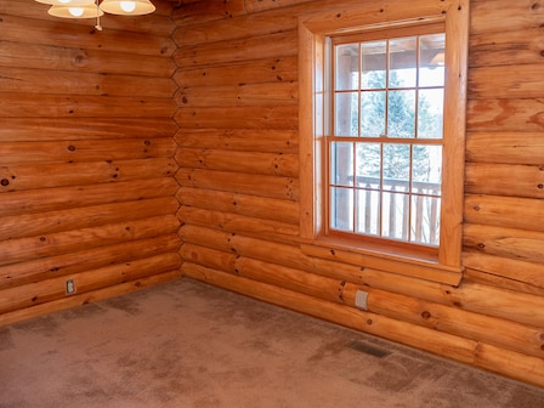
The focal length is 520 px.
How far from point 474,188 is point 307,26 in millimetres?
1733

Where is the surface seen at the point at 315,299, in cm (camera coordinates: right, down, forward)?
(35, 77, 423)

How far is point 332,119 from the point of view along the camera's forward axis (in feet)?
13.3

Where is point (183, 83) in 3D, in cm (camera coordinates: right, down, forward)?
(-86, -118, 509)

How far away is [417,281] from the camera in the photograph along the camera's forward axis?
139 inches

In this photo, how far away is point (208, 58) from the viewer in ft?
15.8

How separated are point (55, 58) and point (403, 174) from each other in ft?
9.63

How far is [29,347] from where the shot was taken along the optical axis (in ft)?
12.5

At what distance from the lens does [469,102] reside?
10.3 ft

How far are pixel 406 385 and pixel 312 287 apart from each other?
1.25 metres

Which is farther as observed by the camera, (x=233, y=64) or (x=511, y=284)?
(x=233, y=64)

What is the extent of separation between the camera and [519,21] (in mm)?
2881

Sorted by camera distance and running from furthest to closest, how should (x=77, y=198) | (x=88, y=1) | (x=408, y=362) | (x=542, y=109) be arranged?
(x=77, y=198), (x=408, y=362), (x=542, y=109), (x=88, y=1)

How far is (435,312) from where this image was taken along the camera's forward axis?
348cm

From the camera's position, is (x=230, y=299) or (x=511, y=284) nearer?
(x=511, y=284)

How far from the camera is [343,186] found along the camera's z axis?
13.4 ft

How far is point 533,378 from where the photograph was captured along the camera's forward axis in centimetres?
307

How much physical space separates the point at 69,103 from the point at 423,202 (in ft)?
9.80

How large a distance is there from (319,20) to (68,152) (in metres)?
2.35

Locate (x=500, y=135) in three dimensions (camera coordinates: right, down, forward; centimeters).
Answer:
(136, -41, 303)

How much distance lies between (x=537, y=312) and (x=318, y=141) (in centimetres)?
194

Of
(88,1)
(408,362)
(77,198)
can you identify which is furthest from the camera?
(77,198)

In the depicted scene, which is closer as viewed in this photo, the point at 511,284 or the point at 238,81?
the point at 511,284
